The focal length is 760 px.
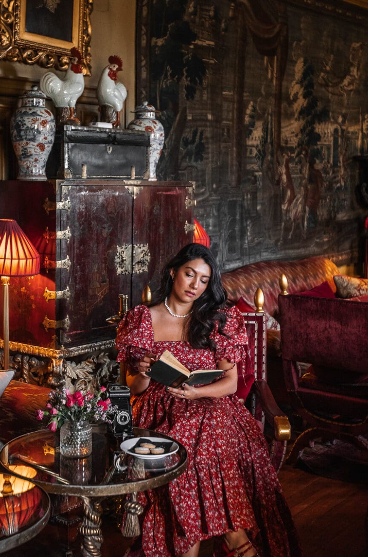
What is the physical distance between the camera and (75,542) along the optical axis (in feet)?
12.7

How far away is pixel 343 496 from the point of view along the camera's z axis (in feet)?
15.0

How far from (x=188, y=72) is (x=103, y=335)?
8.99 feet

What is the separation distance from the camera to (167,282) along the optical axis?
3665 mm

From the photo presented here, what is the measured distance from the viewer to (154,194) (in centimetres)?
526

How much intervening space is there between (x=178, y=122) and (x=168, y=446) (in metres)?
3.94

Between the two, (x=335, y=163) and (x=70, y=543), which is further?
(x=335, y=163)

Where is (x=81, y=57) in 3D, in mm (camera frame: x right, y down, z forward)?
(-671, -1445, 4914)

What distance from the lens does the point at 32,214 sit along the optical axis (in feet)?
15.0

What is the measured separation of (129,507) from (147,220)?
262 centimetres

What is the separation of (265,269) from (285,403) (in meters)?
1.55

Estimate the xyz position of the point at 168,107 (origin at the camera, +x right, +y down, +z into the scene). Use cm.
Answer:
(-13, -143, 629)

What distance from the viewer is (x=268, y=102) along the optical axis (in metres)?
7.62

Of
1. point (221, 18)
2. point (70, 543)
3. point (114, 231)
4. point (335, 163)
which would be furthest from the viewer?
point (335, 163)

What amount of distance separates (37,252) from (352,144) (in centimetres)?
590

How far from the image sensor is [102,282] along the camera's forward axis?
190 inches

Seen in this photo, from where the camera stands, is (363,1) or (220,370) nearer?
(220,370)

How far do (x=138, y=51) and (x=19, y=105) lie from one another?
1.59 metres

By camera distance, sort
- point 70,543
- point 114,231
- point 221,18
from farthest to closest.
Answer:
point 221,18, point 114,231, point 70,543

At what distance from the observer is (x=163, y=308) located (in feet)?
12.0

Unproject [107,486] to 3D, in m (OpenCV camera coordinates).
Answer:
(-0.27, 0.73, 2.63)

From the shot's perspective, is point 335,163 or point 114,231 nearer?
point 114,231

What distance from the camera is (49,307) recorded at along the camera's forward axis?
4.55 meters
